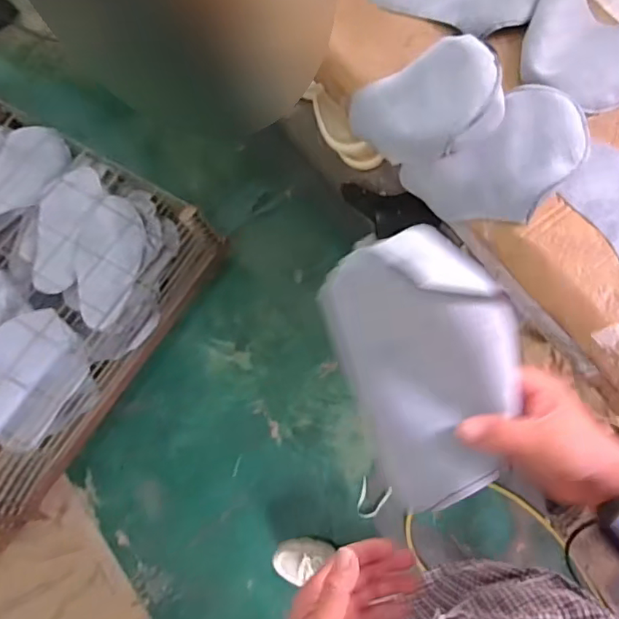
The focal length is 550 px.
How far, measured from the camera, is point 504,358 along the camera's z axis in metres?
0.335

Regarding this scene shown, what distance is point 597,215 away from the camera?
0.632 metres

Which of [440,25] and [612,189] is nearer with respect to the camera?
[612,189]

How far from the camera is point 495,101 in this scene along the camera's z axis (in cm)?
64.6

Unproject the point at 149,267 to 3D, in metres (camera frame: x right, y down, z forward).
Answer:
(-0.334, -0.090, 1.332)

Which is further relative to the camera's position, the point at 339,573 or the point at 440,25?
the point at 440,25

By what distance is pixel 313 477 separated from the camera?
53.29 inches

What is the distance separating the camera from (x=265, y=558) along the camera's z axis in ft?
4.323

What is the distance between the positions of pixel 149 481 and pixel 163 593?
0.851 feet

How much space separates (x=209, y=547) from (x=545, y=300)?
1052 mm

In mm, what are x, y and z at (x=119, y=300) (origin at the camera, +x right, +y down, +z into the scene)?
(-384, -14, 1294)

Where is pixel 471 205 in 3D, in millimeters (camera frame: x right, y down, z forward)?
(214, -133, 684)

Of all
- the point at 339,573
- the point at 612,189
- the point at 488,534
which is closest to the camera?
the point at 339,573

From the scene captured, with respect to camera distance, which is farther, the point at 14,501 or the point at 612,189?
the point at 14,501

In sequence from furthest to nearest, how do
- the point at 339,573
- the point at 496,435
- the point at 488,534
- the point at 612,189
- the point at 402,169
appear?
the point at 488,534 > the point at 402,169 > the point at 612,189 > the point at 339,573 > the point at 496,435

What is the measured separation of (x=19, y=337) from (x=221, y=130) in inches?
33.88

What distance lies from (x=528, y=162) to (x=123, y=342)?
0.999 m

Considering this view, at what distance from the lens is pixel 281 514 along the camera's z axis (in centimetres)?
134.1

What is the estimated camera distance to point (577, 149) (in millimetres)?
620

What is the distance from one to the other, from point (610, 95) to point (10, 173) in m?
1.323

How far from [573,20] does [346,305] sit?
61.0cm

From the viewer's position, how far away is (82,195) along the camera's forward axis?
135.7cm

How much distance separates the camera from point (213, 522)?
1366 mm
